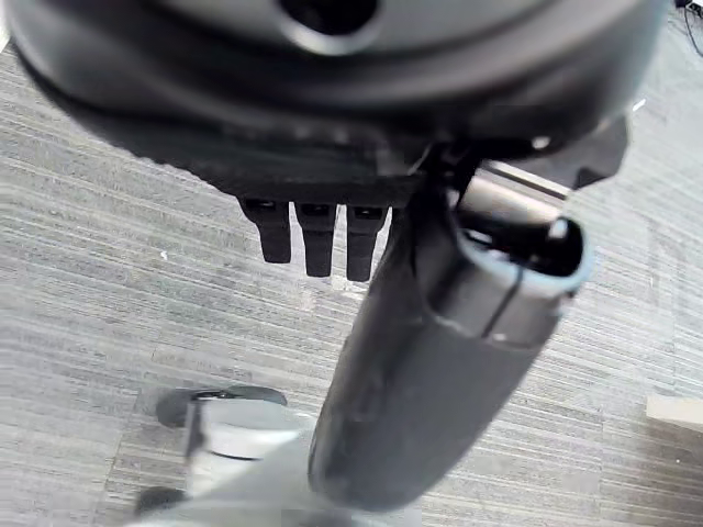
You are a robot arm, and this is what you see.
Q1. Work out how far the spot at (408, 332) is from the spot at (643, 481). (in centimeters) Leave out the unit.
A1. 110

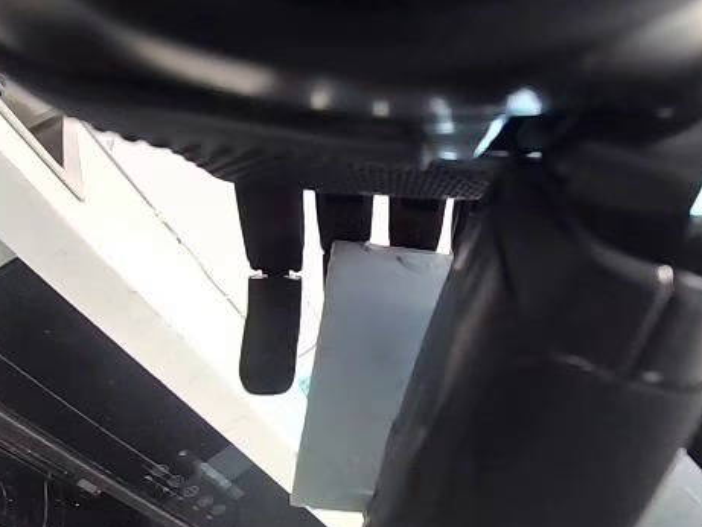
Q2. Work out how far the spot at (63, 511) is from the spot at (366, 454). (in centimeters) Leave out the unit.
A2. 54

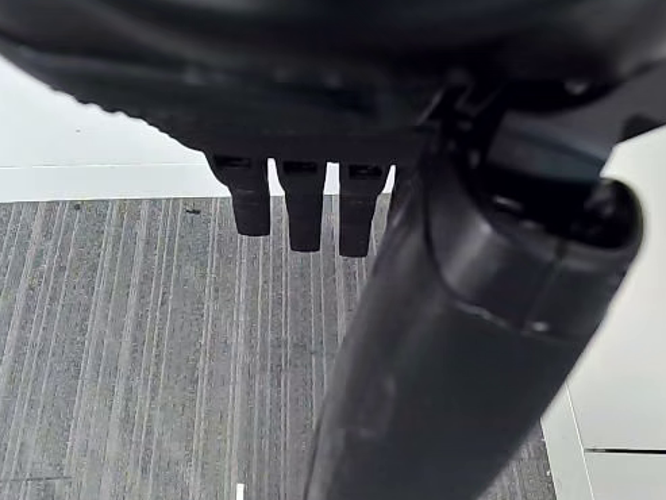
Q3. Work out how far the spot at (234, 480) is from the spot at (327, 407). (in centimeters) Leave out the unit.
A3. 59

